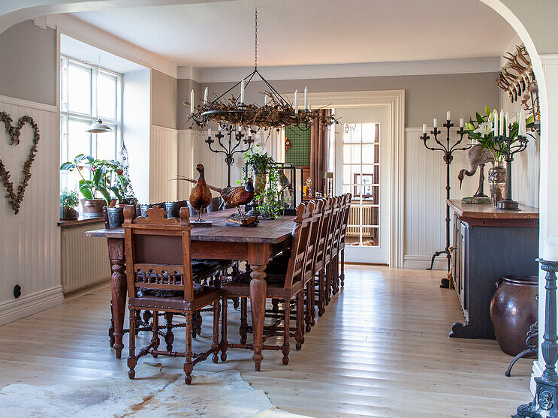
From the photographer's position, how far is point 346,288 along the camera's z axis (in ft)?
21.4

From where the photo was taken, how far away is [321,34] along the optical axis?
619 centimetres

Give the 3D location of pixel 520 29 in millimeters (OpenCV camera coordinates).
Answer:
(1301, -973, 3323)

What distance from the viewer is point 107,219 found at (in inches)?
153

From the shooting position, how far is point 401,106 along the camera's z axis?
784 centimetres

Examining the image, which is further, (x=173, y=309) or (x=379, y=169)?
(x=379, y=169)

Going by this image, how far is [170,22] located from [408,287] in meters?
3.68

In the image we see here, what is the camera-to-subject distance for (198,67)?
8215 millimetres

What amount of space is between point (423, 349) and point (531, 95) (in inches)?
93.1

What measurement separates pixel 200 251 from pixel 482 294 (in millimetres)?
2154

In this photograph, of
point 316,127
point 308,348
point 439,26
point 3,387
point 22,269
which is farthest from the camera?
point 316,127

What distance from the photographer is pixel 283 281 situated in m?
4.01

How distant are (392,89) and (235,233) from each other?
4804 mm

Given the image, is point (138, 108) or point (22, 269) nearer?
point (22, 269)

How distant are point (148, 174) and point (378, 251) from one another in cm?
327

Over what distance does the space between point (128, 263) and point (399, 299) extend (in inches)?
129

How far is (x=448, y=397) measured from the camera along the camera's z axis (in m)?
3.38

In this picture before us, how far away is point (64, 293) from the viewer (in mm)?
5737

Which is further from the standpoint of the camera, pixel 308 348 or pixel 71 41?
pixel 71 41

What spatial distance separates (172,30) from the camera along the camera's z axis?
593 cm

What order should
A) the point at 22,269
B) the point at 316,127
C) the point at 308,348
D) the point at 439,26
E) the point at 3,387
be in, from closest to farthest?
the point at 3,387, the point at 308,348, the point at 22,269, the point at 439,26, the point at 316,127

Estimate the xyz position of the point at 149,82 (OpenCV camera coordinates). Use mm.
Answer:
(-1581, -1546, 7144)

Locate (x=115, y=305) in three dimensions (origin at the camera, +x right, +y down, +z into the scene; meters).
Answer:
(-1.04, 0.61, 3.76)
